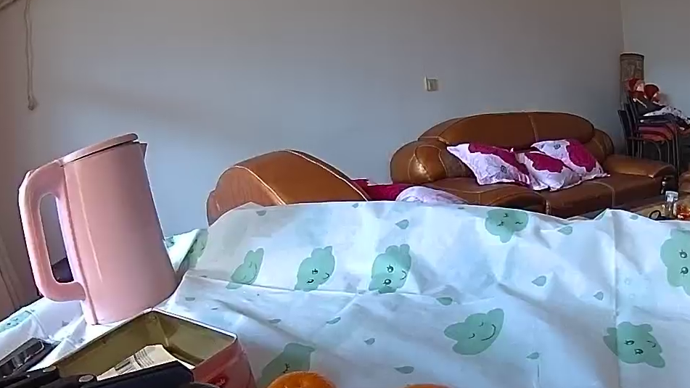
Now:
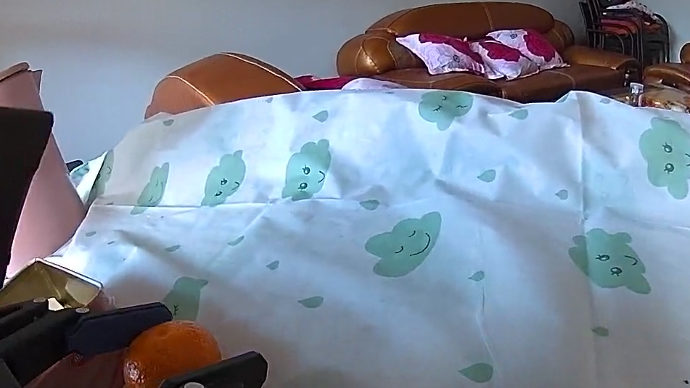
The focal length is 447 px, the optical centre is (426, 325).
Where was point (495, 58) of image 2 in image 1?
[539, 169]
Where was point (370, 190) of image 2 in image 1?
[444, 289]
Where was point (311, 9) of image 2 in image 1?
[368, 114]
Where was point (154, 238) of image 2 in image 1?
[255, 311]
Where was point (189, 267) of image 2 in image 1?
[295, 336]
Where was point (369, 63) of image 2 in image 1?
[421, 171]
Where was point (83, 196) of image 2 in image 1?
[175, 265]
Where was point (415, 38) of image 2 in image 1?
[465, 147]
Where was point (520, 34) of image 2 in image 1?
[563, 144]
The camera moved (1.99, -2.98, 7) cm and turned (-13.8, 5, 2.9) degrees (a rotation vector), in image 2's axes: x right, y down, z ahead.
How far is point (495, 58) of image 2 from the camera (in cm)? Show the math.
Same point in image 1: (539, 169)
Lens distortion: too large to triangulate
Depth by eye ~ 228.6 cm
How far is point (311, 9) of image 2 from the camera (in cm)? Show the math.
Same point in image 1: (368, 114)
Lens distortion: too large to triangulate
Depth by eye ~ 209.4 cm
